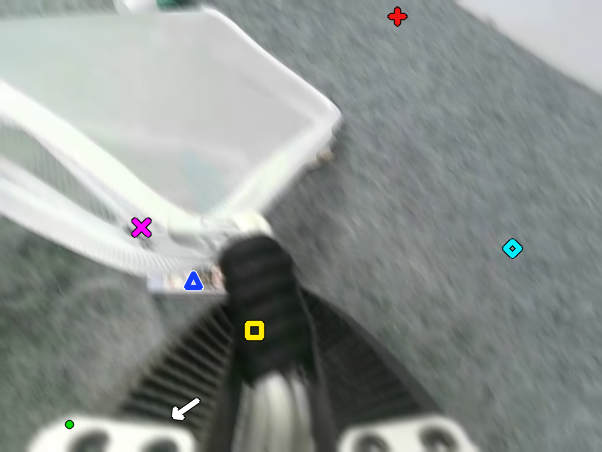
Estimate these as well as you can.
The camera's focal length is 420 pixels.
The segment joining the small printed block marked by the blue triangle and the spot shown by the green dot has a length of 16.8 cm.
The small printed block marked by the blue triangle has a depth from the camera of 23.9 cm.
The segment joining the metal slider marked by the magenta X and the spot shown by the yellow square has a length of 4.2 cm.
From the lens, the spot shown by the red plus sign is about 35.8 cm away.
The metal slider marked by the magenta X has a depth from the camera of 11.8 cm.
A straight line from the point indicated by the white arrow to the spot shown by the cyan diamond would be 27.1 cm long.
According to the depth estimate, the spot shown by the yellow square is 10.9 cm from the camera.
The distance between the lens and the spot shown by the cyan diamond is 29.5 cm.
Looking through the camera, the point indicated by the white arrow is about 8.2 cm away.
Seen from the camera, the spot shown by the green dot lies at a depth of 7.3 cm.
